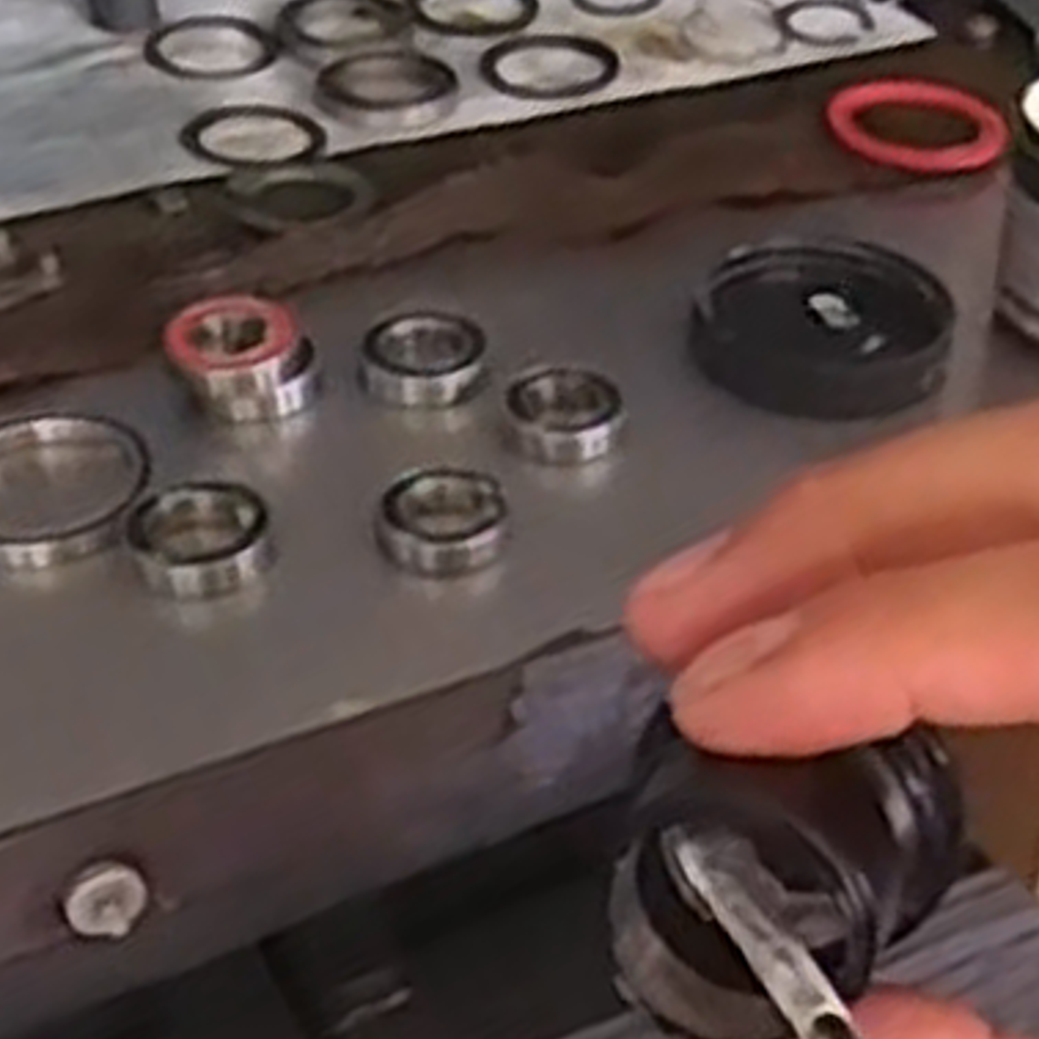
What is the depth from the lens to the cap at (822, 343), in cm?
47.9
